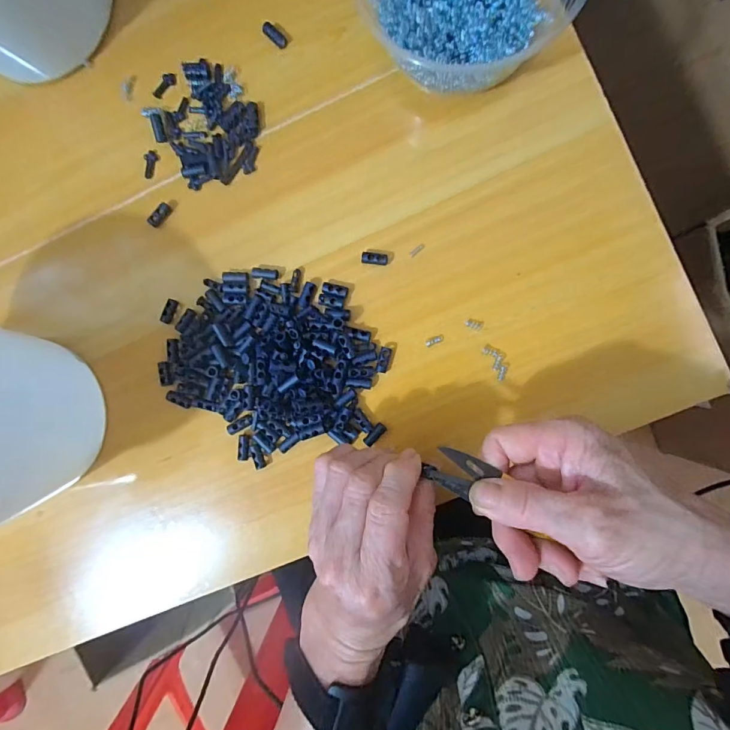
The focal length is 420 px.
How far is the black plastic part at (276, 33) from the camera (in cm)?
30.2
